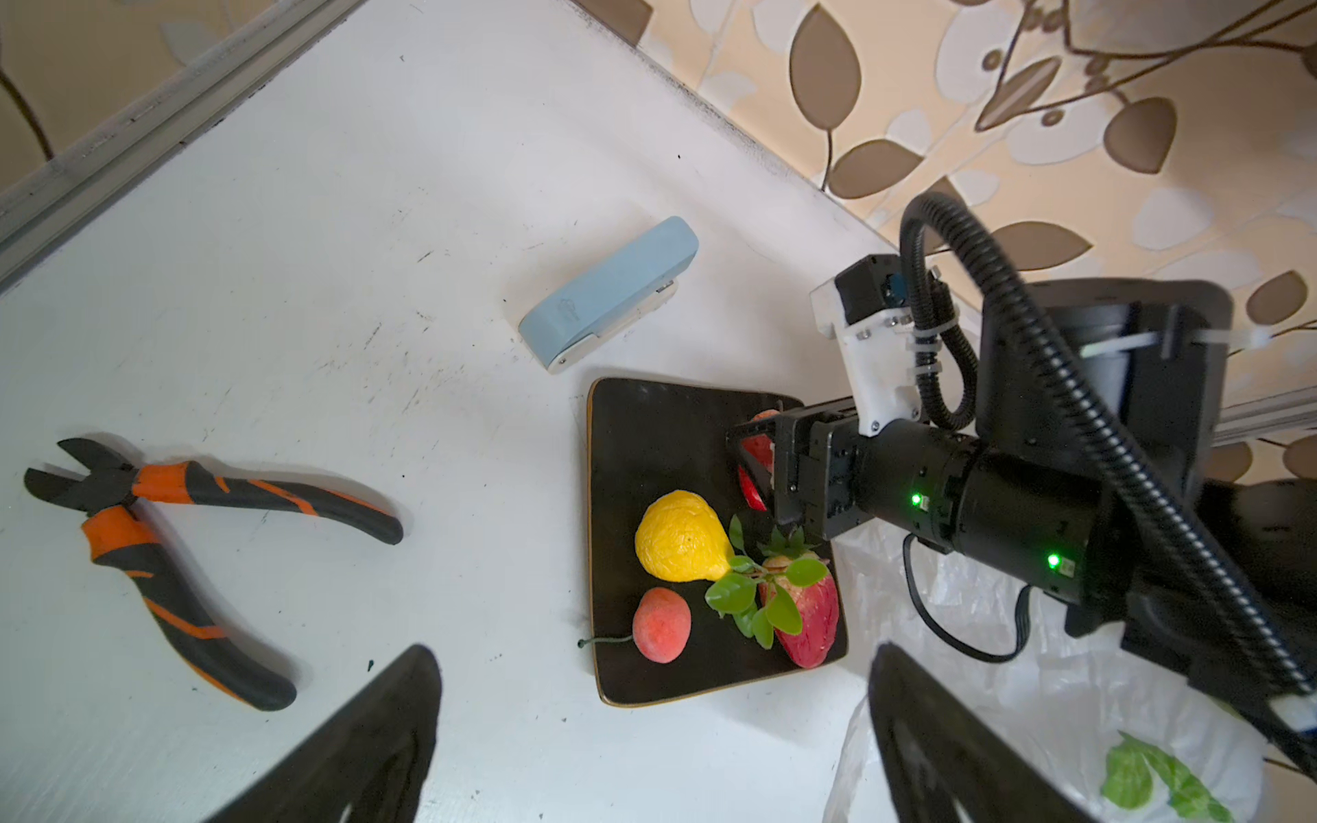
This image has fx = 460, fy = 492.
From the blue stapler at (628, 284) to the red strawberry at (816, 636) it is 26 cm.
The estimated depth of the blue stapler at (628, 284) from the camera is 33 cm.
Width-wise, the yellow lemon-like fruit at (683, 546) comes in at 6 cm.
The range from the camera to the red strawberry at (816, 636) is 32 cm.
